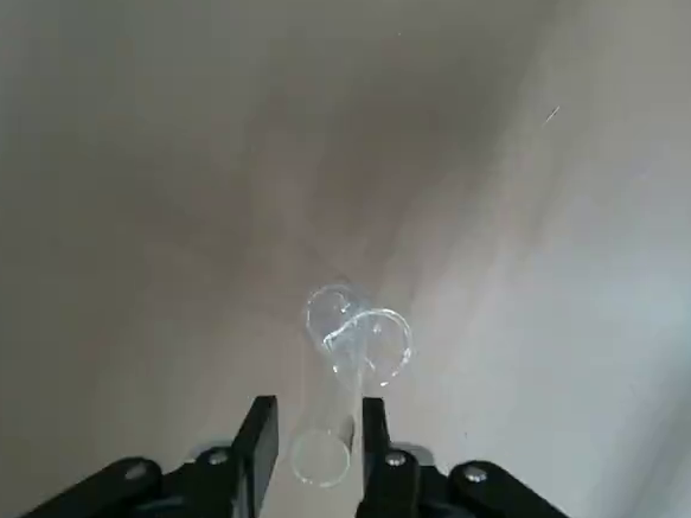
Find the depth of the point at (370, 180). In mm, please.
288
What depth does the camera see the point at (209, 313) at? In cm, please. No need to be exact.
27
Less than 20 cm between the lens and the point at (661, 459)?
no
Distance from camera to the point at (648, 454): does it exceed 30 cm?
yes
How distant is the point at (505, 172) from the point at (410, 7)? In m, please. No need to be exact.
0.13
